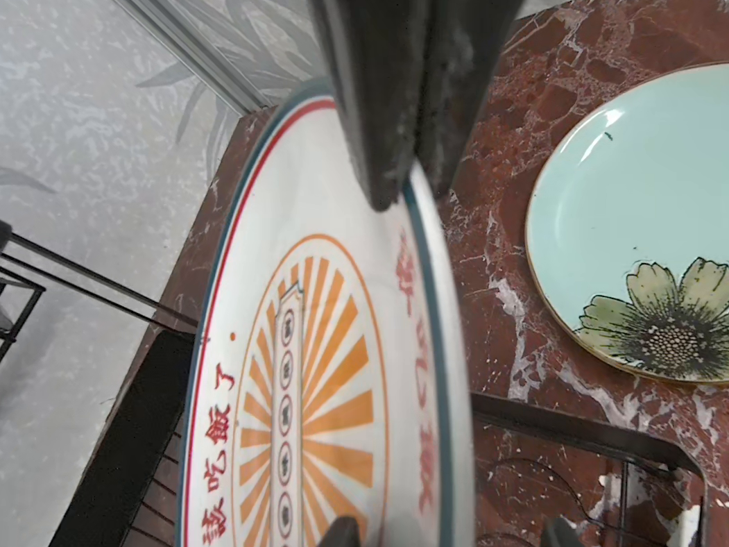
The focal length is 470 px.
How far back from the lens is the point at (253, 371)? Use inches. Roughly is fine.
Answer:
I'd say 7 inches.
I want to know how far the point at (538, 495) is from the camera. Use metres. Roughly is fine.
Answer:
That's 0.25 metres.
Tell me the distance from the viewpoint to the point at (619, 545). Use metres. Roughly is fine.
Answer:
Its depth is about 0.21 metres.
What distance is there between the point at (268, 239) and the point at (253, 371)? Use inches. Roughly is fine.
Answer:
It comes to 2 inches.
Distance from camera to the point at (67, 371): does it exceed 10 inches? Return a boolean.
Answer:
True
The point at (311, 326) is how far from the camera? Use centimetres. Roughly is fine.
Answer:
It's 14 centimetres away.
